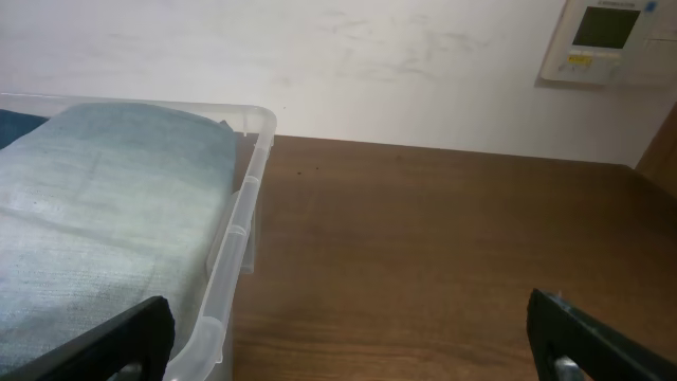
What depth does the camera see the pale jeans at (x=101, y=212) at in cm? Answer: Approximately 20.1 cm
The white wall panel at (x=609, y=40) is less than 100 cm from camera, true? Answer: Yes
What's the range from the camera to point (x=57, y=266) in cm? Answer: Approximately 17.2 cm
Point (x=389, y=254) closer than 26 cm to the lens? Answer: No
Compared with point (x=253, y=245), is point (x=176, y=73) closer to the camera? Answer: No
Tell me the distance from the viewpoint to point (x=497, y=149). [cm] Answer: Approximately 63.2 cm
what's the real distance the white wall panel at (x=609, y=40) to the pale jeans at (x=101, y=212)
[cm] Answer: Approximately 69.1 cm
